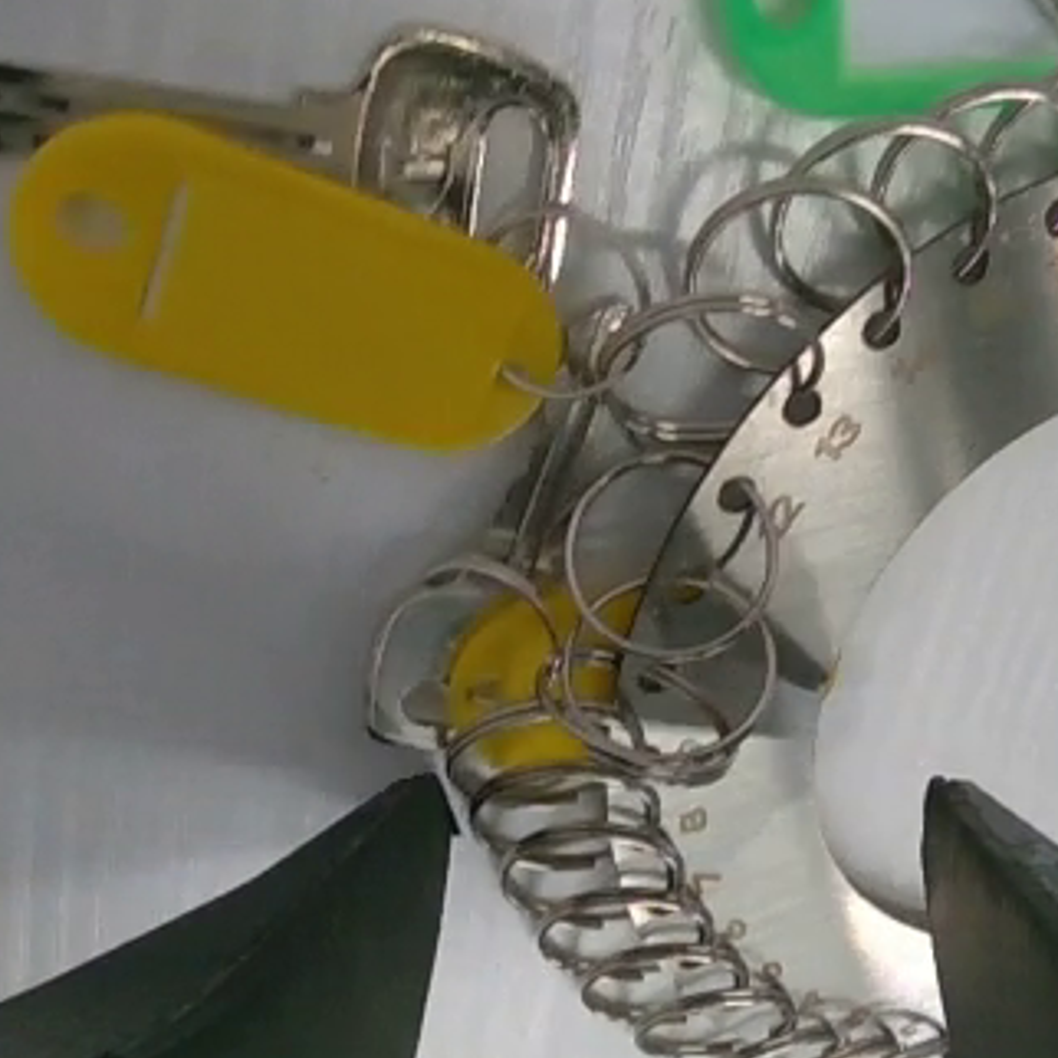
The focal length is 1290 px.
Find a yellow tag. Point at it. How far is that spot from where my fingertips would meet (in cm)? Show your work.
Where the fingertips would meet: at (680, 803), depth ≈ 14.9 cm
Yellow tag: at (185, 254), depth ≈ 10.5 cm
Forward = object depth − fingertip depth = 10.5 − 14.9 = -4.4 cm
Right of the fingertips ≈ -4.0 cm
Down from the fingertips ≈ -5.0 cm
Straight-line distance = √(forward² + right² + down²) = √((-4.4)² + (-4.0)² + (-5.0)²) = 7.8 cm
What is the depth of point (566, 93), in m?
0.116
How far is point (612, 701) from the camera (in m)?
0.147
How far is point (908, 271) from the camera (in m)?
0.131
